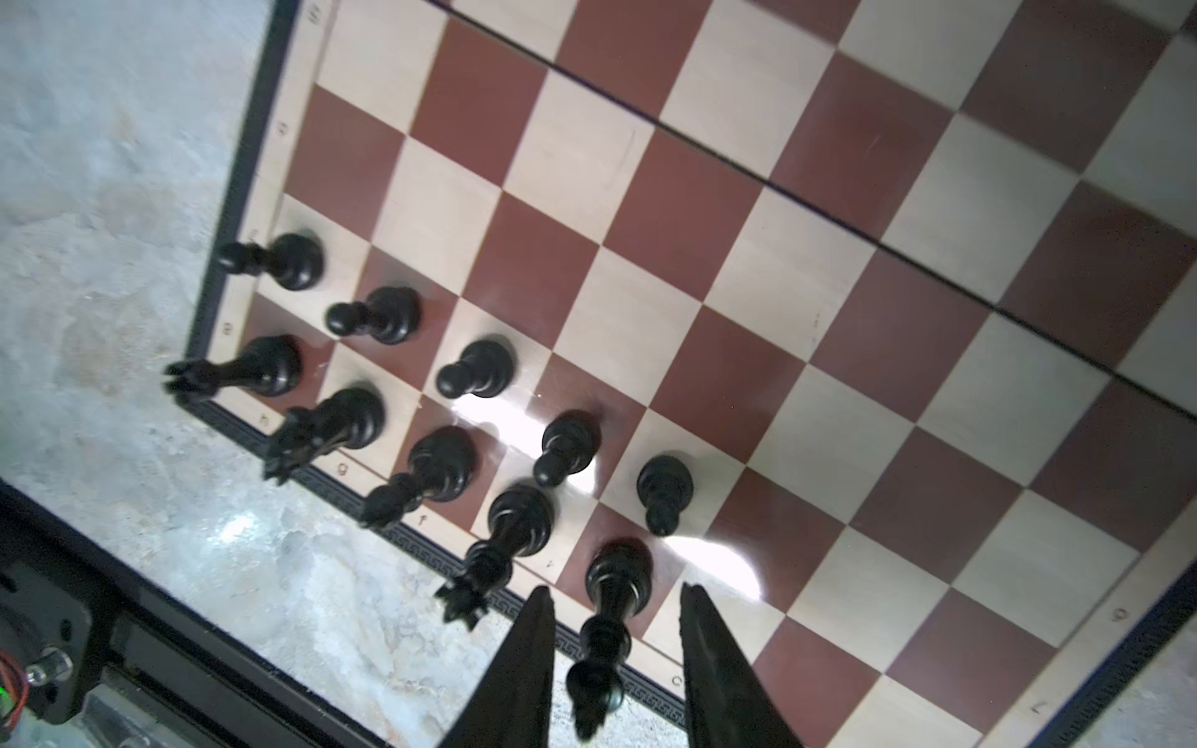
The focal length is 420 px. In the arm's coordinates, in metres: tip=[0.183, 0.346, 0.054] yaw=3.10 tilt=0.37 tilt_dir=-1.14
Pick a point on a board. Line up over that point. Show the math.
Board: at (932, 440)
Going straight down, the gripper lands at: (629, 538)
Error right in the picture ~ 0.078 m
Error up in the picture ~ 0.031 m
Picture right, in the arm's axes = (cos(yaw), sin(yaw)) = (cos(3.10), sin(3.10)) = (-0.999, 0.042)
Picture up, in the arm's axes = (-sin(yaw), cos(yaw)) = (-0.042, -0.999)
Move = error right * picture right + error up * picture up = 0.078 * (-0.999, 0.042) + 0.031 * (-0.042, -0.999) = (-0.079, -0.028) m
Target = tip + move = (0.183, 0.346) + (-0.079, -0.028) = (0.104, 0.318) m
Distance to move = sqrt((-0.079)**2 + (-0.028)**2) = 0.084 m
Lined up before the move (within 0.02 m)? 0.084 >= 0.02, so no
